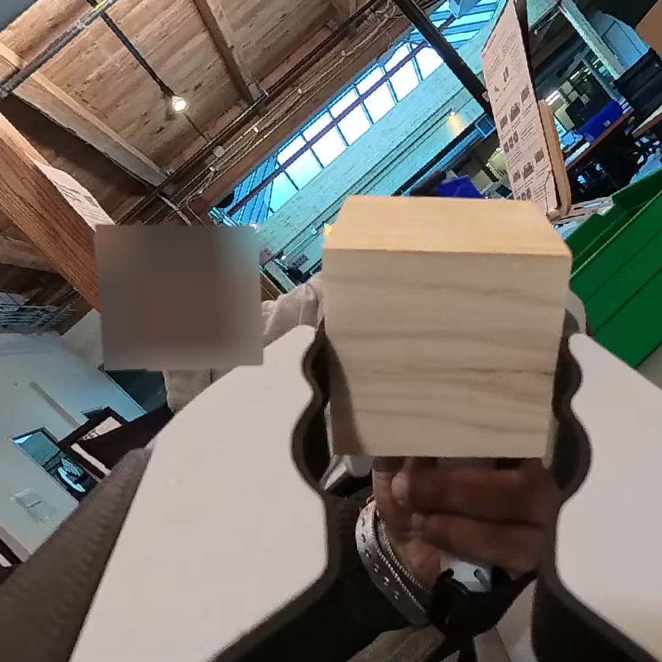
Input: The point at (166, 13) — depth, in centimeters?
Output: 482.7 cm
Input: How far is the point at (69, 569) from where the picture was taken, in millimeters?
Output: 79 mm
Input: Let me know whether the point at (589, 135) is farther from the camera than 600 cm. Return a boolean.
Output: False
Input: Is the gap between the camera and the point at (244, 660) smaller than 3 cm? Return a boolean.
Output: False
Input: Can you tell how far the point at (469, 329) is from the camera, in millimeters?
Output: 128 mm
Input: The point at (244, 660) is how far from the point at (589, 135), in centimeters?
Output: 510.4 cm
